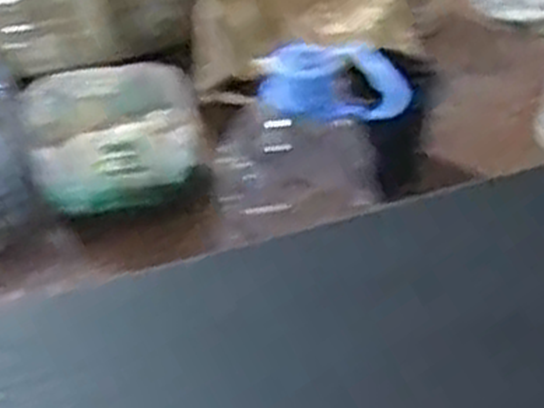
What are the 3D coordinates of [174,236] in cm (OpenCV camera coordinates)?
(-6.3, 2.1, 66.4)

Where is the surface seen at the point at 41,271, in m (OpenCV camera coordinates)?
(-0.144, 0.042, 0.645)

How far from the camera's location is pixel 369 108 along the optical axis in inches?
23.31

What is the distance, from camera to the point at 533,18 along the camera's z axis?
33.04 inches

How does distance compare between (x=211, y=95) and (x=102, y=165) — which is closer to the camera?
(x=102, y=165)

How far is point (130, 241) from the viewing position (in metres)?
0.663

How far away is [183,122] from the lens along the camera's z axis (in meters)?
0.645

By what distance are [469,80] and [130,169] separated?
27.0 centimetres

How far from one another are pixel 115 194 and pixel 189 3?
16.2 cm

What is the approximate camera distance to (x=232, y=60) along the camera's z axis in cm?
73.2

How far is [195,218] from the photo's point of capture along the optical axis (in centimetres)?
66.4

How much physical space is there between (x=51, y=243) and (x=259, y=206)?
13.4 cm

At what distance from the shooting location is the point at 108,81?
2.200 feet

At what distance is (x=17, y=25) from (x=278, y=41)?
0.607 feet

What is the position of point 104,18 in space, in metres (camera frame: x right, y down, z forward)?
(-0.115, -0.127, 0.724)

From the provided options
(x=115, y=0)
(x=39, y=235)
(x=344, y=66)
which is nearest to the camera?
(x=344, y=66)

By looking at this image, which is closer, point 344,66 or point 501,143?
point 344,66

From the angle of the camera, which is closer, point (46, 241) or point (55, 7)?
point (46, 241)

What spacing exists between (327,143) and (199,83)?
5.24 inches

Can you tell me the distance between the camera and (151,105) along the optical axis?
2.176ft

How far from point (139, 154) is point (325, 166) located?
0.378ft

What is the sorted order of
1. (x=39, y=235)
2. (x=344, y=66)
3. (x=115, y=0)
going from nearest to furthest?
(x=344, y=66), (x=39, y=235), (x=115, y=0)

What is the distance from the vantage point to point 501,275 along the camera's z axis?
0.592m
